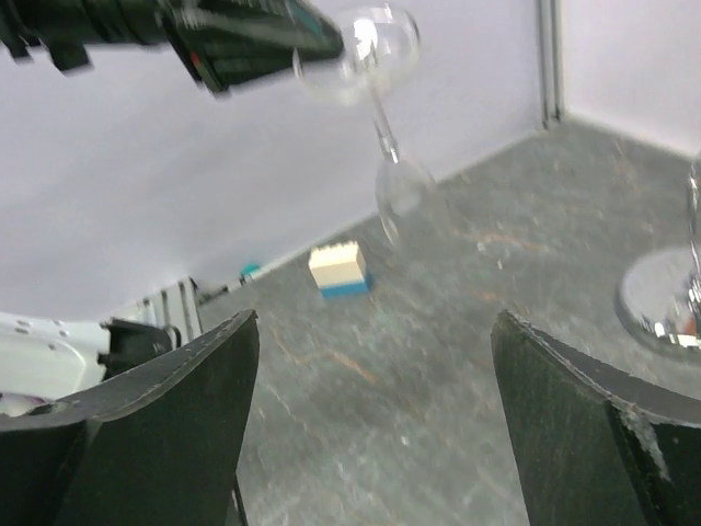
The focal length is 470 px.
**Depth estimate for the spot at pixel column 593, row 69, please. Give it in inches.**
29.7

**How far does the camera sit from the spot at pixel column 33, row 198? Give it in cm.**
64.7

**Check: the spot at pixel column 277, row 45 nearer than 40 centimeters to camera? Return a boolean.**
True

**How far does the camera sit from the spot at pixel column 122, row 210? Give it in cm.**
69.6

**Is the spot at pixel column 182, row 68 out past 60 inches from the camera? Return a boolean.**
False

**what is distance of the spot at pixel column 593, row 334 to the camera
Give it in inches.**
18.3

